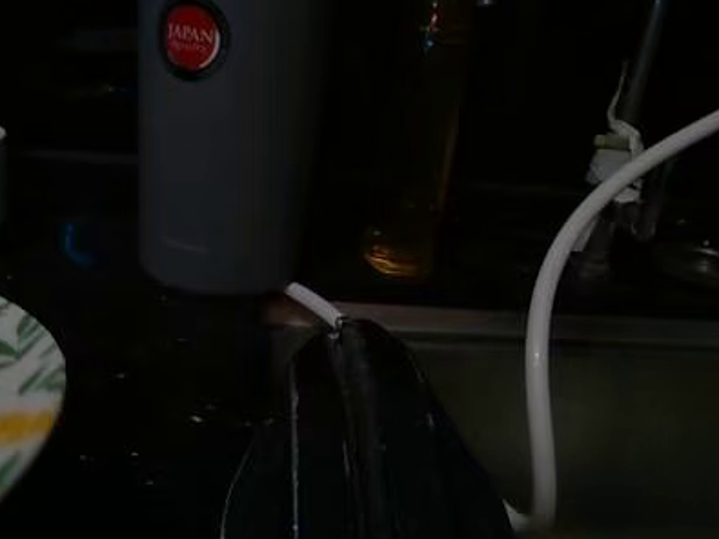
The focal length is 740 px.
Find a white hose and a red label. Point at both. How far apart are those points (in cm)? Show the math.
White hose: at (670, 146), depth ≈ 42.1 cm
Red label: at (193, 31), depth ≈ 41.0 cm
Offset in the image plane ≈ 27.7 cm
Depth offset = 42.1 − 41.0 = 1.1 cm
Distance = √(offset in the image plane² + depth offset²) = √(27.7² + 1.1²) = 27.7 cm
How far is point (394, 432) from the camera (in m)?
0.077
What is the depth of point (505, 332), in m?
0.514
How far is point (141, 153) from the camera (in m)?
0.468
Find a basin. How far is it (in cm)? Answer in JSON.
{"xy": [710, 441], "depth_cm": 54.2}
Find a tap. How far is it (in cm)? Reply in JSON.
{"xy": [637, 215], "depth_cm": 51.3}
